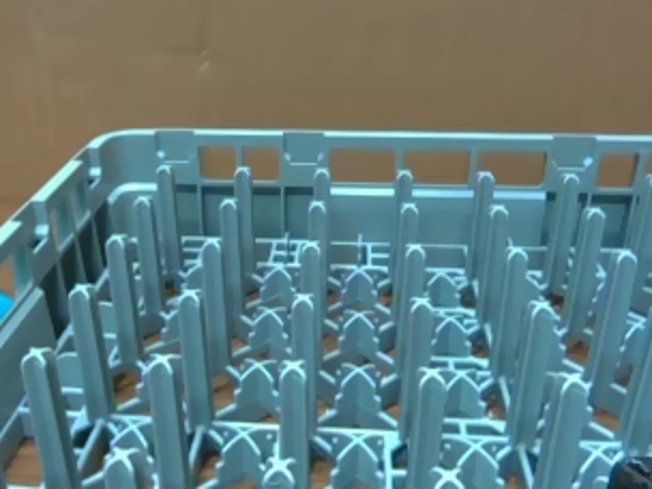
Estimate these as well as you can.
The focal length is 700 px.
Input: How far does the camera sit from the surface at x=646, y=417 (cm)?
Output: 33.4 centimetres
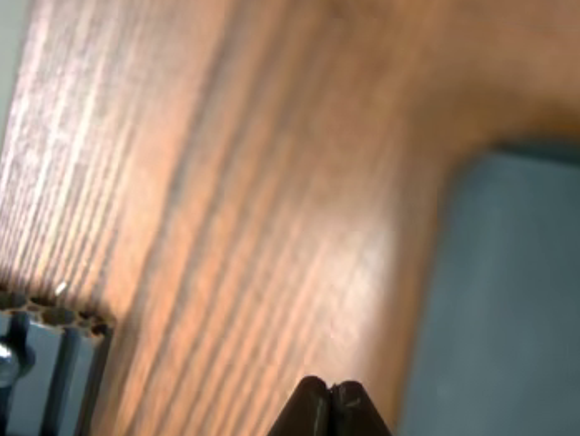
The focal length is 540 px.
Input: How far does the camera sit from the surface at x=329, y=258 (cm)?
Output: 21.9 centimetres
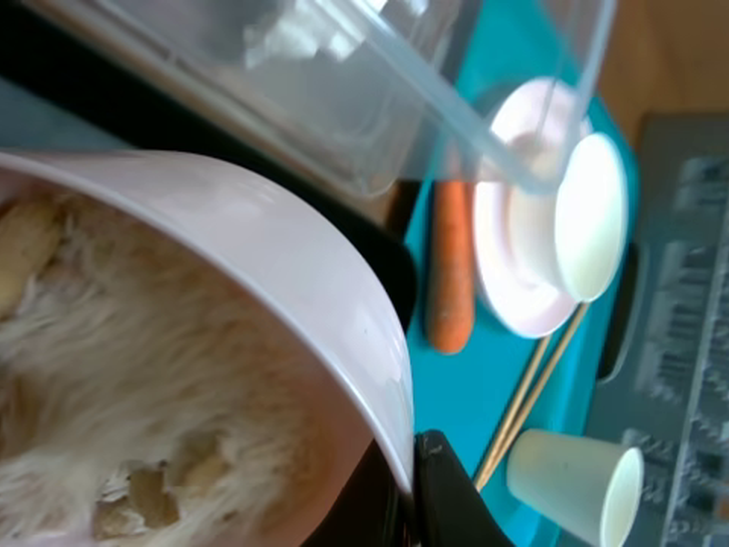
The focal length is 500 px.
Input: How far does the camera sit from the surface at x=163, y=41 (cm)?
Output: 19.2 centimetres
